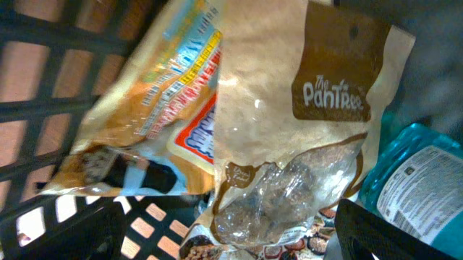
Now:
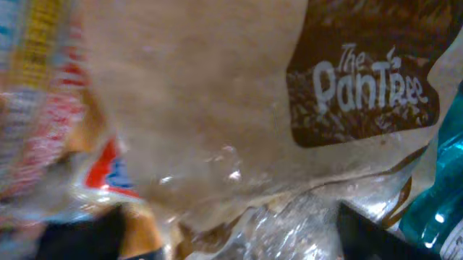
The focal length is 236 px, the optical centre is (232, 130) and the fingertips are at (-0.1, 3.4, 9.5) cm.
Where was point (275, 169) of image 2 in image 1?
[283, 128]
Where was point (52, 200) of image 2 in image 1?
[159, 147]
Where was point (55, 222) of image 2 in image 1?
[155, 162]
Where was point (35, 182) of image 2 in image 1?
[157, 134]
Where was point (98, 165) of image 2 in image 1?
[186, 130]
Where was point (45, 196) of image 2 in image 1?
[158, 143]
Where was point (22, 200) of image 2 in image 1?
[150, 142]
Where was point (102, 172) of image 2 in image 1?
[185, 135]
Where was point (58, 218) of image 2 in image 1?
[157, 159]
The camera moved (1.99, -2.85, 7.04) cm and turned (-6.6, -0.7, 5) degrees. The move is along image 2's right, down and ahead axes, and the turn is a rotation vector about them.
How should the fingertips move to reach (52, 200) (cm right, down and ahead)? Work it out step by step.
In image 1: (159, 147)
Lens distortion: small
Corrected for the turn = (159, 147) rotated by (6.6, 0.7, -5) degrees = (163, 126)
Disparity in x = 163 − 52 = 111 px
Pixels from centre = 163 − 232 = -69 px
Depth = (focal length × move right − pixels from centre × move ahead) / disparity = (236 × 1.99 − (-69) × 7.04) / 111 = (469.64 − (-485.76)) / 111 = 955.4 / 111 = 8.6 cm
Right of the camera = (x − centre x) × depth / focal length = (52 − 232) × 8.6 / 236 = -6.6 cm
Down from the camera = (y − centre y) × depth / focal length = (200 − 130) × 8.6 / 236 = 2.6 cm
From the fingertips = (right, down, depth) − fingertips = (-6.6, 2.6, 8.6) − (-0.1, 3.4, 9.5) = (-6.5, -0.8, -0.9) cm
Would closing now pinch that exact spot? no
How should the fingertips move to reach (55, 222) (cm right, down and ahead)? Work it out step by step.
In image 1: (155, 162)
Lens distortion: small
Corrected for the turn = (155, 162) rotated by (6.6, 0.7, -5) degrees = (161, 141)
Disparity in x = 161 − 55 = 106 px
Pixels from centre = 161 − 232 = -71 px
Depth = (focal length × move right − pixels from centre × move ahead) / disparity = (236 × 1.99 − (-71) × 7.04) / 106 = (469.64 − (-499.84)) / 106 = 969.48 / 106 = 9.1 cm
Right of the camera = (x − centre x) × depth / focal length = (55 − 232) × 9.1 / 236 = -6.8 cm
Down from the camera = (y − centre y) × depth / focal length = (222 − 130) × 9.1 / 236 = 3.5 cm
From the fingertips = (right, down, depth) − fingertips = (-6.8, 3.5, 9.1) − (-0.1, 3.4, 9.5) = (-6.7, 0.1, -0.4) cm
Would closing now pinch that exact spot? no
